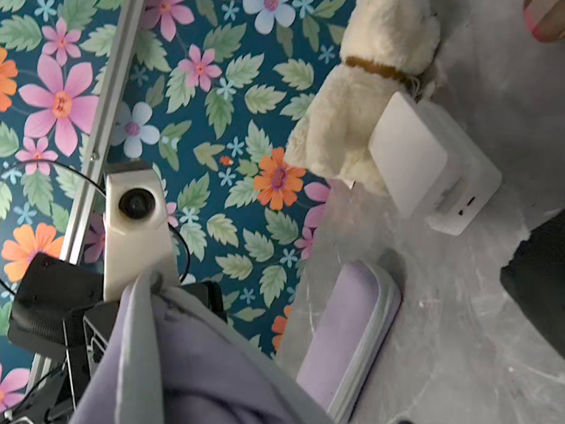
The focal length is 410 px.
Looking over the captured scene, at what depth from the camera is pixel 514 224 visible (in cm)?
34.3

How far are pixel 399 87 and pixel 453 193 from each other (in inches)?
6.67

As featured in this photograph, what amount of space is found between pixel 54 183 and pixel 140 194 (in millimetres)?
481

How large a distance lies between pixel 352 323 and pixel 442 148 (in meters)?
0.18

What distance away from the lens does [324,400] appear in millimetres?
449

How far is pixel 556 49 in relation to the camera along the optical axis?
1.158 ft

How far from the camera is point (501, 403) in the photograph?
31.3 centimetres

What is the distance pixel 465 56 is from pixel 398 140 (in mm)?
115

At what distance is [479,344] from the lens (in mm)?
342

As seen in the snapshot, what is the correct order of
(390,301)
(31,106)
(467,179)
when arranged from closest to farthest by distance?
(467,179), (390,301), (31,106)

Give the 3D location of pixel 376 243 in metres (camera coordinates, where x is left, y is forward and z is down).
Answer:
(-0.108, 0.511, 0.035)

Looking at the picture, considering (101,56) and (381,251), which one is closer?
(381,251)

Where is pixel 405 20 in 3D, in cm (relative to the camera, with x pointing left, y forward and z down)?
(-12.5, 45.6, -18.8)

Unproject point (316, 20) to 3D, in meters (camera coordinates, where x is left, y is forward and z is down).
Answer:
(-0.050, 0.680, -0.291)

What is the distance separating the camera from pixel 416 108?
41.8cm

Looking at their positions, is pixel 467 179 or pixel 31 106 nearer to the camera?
pixel 467 179

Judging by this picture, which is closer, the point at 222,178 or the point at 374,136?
the point at 374,136

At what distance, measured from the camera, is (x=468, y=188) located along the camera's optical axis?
14.22 inches

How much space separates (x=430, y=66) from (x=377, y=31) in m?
0.09

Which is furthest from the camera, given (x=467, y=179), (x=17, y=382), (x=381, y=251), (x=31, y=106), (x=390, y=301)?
(x=17, y=382)

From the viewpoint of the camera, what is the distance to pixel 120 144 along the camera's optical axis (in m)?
0.64

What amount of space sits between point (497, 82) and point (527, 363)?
22.9cm

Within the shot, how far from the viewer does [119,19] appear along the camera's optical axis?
1.958 ft
